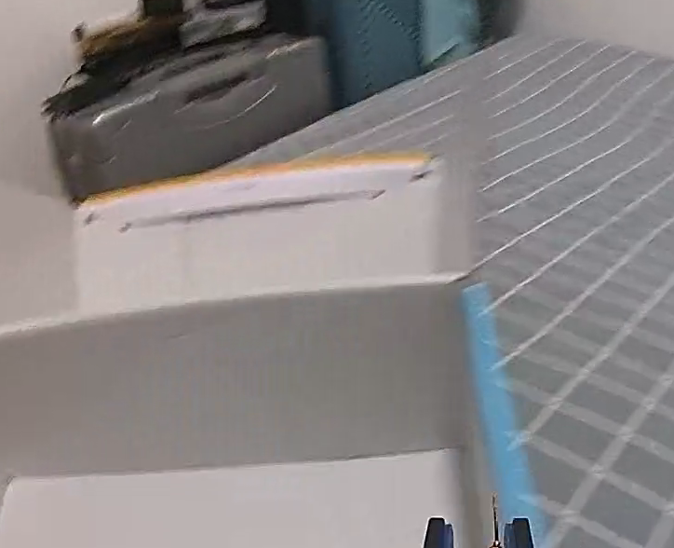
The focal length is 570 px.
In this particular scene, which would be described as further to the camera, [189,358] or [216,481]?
[216,481]

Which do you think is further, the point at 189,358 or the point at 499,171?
the point at 499,171

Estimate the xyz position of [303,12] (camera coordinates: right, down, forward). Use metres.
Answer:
(-0.087, -0.482, 0.988)

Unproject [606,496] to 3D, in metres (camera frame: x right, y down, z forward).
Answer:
(0.146, 0.120, 0.273)

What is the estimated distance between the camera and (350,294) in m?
0.26

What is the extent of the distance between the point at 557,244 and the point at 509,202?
0.341 feet

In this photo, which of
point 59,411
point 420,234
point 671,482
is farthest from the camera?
point 420,234

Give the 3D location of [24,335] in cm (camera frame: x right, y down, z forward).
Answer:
(-17.3, 2.3, 28.0)

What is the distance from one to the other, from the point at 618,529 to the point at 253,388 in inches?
8.21

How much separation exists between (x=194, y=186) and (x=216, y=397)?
260 mm

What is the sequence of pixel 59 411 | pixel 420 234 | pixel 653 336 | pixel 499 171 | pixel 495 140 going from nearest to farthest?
1. pixel 59 411
2. pixel 653 336
3. pixel 420 234
4. pixel 499 171
5. pixel 495 140

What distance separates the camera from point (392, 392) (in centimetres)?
29.1

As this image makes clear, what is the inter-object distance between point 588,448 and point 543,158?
49.2 centimetres

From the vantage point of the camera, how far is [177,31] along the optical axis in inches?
35.26

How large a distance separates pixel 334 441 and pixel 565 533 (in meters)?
0.14

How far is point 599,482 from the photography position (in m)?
0.28

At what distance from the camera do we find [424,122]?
843mm

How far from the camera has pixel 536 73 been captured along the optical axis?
3.192ft

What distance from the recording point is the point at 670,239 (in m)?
0.52

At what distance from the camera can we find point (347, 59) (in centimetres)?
98.1

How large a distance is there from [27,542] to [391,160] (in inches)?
15.98

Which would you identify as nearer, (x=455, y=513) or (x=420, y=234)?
(x=455, y=513)

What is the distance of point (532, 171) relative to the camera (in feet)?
2.23
